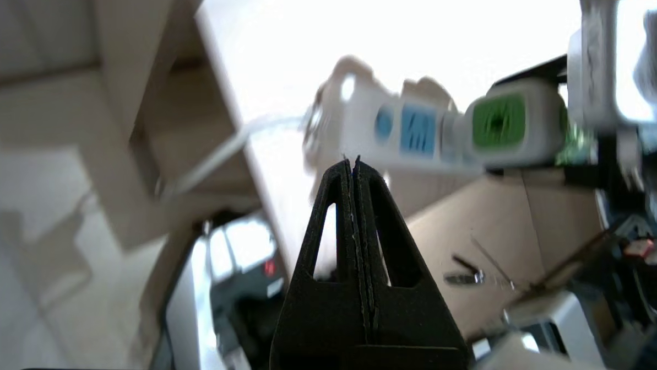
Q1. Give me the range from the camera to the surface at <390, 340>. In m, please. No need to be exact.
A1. 0.07

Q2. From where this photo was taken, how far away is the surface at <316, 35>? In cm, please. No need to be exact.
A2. 28

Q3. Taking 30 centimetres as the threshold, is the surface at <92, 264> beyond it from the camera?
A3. Yes

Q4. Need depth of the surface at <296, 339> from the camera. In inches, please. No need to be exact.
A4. 3

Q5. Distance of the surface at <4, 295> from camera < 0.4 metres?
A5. No

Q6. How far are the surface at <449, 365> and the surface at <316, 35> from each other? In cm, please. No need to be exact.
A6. 26

